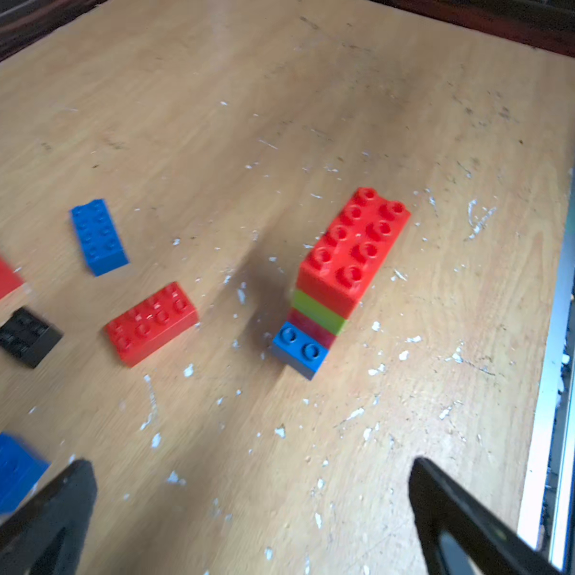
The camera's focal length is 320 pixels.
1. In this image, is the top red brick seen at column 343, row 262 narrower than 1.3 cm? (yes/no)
No
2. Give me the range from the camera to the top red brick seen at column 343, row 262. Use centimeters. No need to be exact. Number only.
15
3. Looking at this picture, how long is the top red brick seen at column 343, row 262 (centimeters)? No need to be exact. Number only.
6
